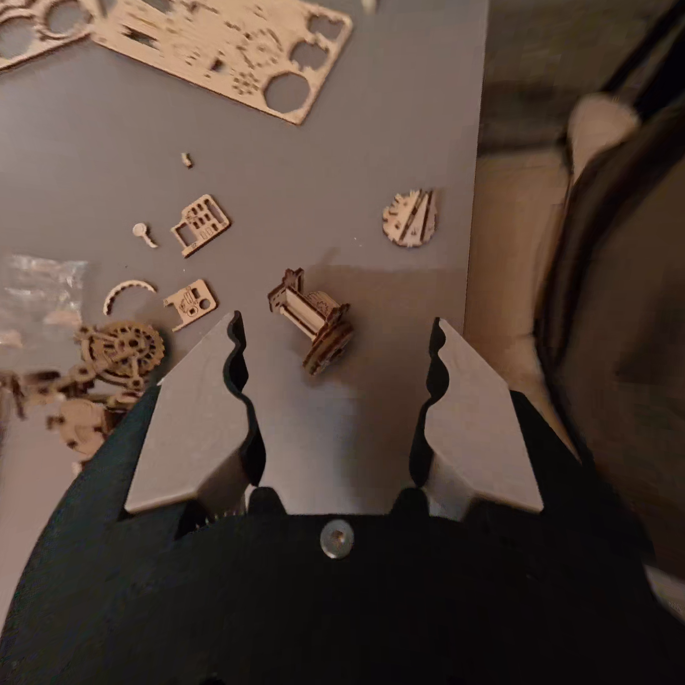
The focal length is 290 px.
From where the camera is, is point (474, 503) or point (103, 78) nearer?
point (474, 503)

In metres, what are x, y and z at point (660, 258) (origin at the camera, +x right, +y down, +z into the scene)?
(0.172, -0.045, 0.156)

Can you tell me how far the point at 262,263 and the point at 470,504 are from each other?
17.2cm

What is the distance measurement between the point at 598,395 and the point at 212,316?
256mm

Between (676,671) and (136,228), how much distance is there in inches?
19.51

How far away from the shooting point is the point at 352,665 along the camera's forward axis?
1.48 inches

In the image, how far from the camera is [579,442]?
0.212m

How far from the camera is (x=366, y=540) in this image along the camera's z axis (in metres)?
0.050

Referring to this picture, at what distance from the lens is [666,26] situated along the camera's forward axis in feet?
1.595

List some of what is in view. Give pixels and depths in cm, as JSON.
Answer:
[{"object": "small wooden sub-assembly", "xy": [311, 322], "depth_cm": 15.4}, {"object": "grey worktop", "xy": [333, 167], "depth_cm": 19.4}]

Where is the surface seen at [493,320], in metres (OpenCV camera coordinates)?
(0.130, -0.019, 0.247)

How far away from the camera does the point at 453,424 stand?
0.251ft

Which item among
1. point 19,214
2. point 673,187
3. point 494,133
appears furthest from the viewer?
point 494,133

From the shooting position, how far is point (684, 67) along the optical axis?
0.865ft

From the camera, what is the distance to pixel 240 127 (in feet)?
0.660

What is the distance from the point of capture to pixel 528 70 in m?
1.013

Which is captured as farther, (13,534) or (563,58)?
(563,58)

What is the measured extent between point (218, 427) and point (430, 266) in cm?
15.6
